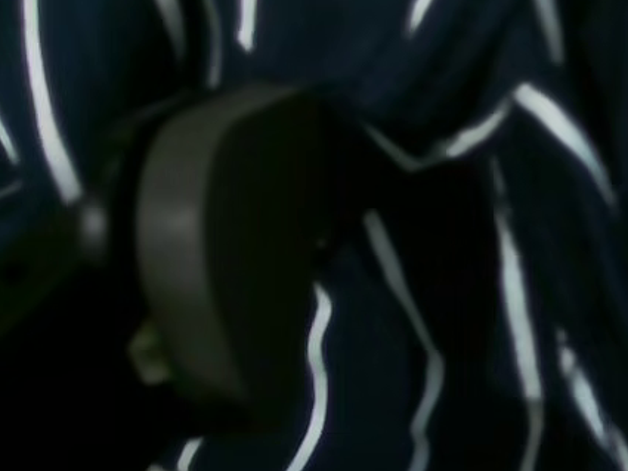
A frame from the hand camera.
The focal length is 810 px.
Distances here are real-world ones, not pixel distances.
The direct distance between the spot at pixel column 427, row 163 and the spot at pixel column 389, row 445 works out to 1.9 in.
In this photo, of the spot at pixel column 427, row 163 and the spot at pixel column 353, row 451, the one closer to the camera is the spot at pixel column 427, row 163.
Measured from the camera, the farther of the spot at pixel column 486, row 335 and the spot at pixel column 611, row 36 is the spot at pixel column 486, row 335.
